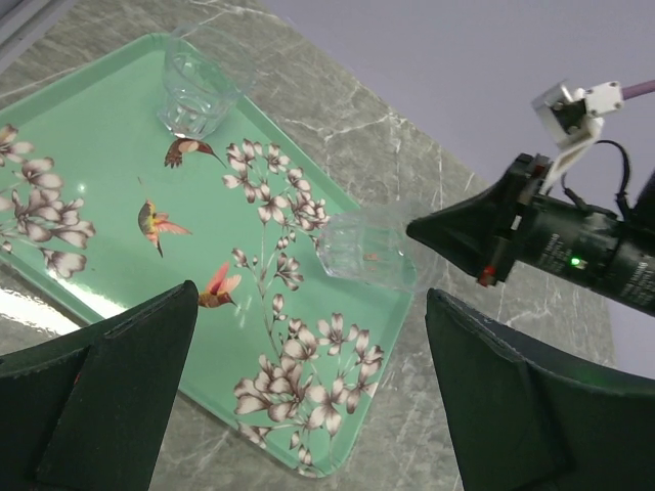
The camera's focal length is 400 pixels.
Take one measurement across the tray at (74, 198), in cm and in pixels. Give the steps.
True size: about 45.1 cm
Edge pixels: (20, 101), (383, 370)
Size in the image = sqrt((383 - 20)^2 + (370 - 101)^2) = 452 px
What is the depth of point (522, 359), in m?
0.08
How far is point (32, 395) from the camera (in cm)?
6.8
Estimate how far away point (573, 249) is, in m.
0.29
